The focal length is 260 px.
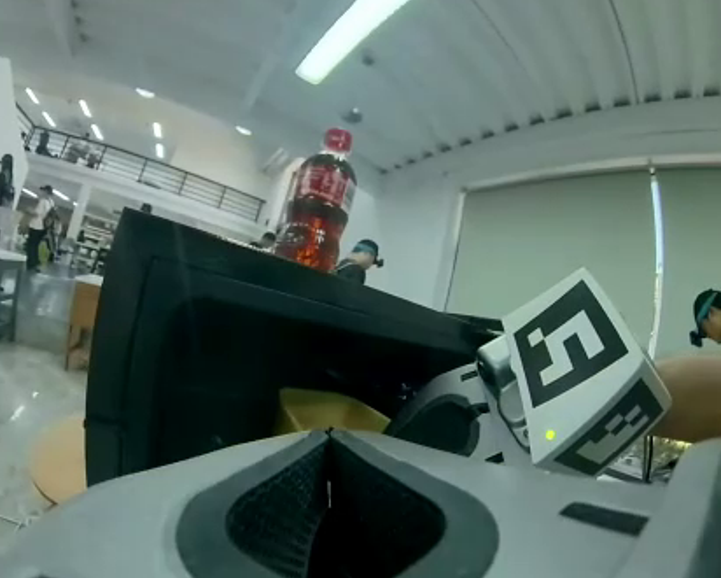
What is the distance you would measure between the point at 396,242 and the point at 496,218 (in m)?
1.031

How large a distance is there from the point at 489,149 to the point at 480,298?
1345 millimetres

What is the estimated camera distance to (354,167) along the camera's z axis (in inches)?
117.31

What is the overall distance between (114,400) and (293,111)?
116.10 inches

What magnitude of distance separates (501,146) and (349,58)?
146.0 cm

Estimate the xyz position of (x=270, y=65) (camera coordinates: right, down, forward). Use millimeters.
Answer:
(-605, -1674, 1554)

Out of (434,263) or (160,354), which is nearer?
(160,354)

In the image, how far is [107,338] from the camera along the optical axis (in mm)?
91

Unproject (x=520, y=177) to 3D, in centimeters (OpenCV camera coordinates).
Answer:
(140.2, -95.2, 208.7)

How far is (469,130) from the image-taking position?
217.5cm

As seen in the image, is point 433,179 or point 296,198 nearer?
point 296,198

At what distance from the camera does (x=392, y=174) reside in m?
3.081

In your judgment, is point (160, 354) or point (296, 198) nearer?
point (160, 354)

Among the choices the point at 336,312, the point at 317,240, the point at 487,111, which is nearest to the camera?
the point at 336,312

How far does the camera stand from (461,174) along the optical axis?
242.3 cm

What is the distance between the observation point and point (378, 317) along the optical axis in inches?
7.87

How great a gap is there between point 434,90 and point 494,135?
0.726 metres

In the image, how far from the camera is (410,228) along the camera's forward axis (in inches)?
109.38

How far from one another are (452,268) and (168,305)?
2.649 metres

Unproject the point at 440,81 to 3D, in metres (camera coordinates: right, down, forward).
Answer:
(0.648, -1.557, 1.715)

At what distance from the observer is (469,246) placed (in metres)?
2.488

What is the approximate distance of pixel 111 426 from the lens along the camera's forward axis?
0.299 feet

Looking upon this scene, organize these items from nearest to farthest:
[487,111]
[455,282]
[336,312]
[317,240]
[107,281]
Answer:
1. [107,281]
2. [336,312]
3. [317,240]
4. [487,111]
5. [455,282]
